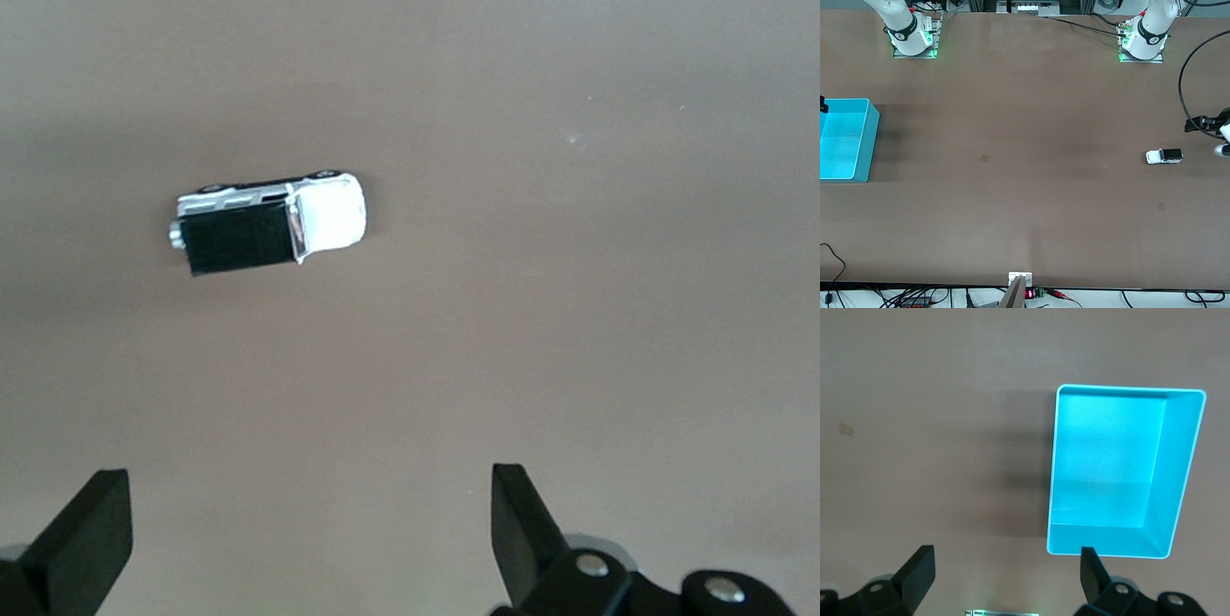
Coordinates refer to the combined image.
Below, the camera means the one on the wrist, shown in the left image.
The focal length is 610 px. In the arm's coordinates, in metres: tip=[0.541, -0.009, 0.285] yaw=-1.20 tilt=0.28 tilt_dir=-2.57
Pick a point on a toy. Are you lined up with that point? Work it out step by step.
Toy: at (267, 225)
Spot straight below the gripper: (314, 202)
Offset right in the picture ≈ -0.031 m
Offset up in the picture ≈ -0.008 m
Picture right, in the arm's axes = (cos(yaw), sin(yaw)) = (cos(-1.20), sin(-1.20)) = (0.362, -0.932)
Picture up, in the arm's axes = (-sin(yaw), cos(yaw)) = (0.932, 0.362)
Move = offset right × picture right + offset up × picture up = -0.031 × (0.362, -0.932) + (-0.008) × (0.932, 0.362) = (-0.019, 0.026) m
New position = tip + move = (0.541, -0.009) + (-0.019, 0.026) = (0.522, 0.017) m
Length of the move = √((-0.019)² + 0.026²) = 0.032 m
Lined up (within 0.02 m)? 0.032 ≥ 0.02, so no
